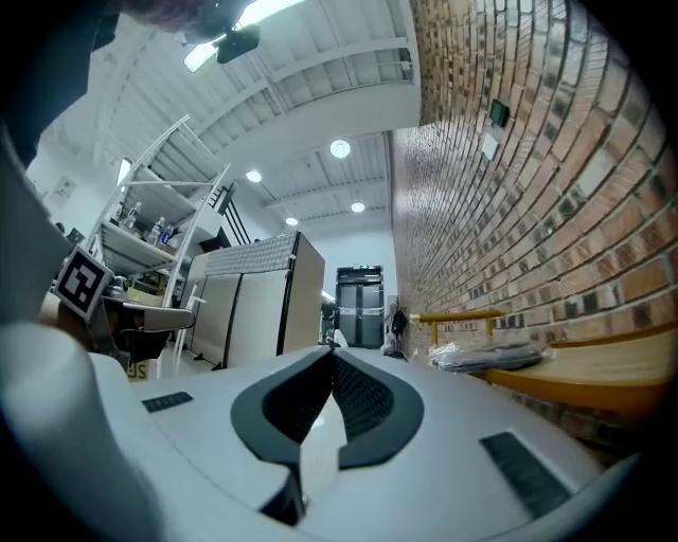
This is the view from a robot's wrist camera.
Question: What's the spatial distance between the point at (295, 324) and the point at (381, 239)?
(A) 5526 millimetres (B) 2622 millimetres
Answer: (A) 5526 millimetres

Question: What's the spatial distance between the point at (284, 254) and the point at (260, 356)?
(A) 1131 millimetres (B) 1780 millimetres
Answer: (A) 1131 millimetres

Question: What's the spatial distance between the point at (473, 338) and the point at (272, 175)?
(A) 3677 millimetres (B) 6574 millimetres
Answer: (B) 6574 millimetres

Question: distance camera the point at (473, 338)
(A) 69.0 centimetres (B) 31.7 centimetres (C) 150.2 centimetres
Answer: (A) 69.0 centimetres

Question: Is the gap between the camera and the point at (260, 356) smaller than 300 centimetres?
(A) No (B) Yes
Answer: (B) Yes

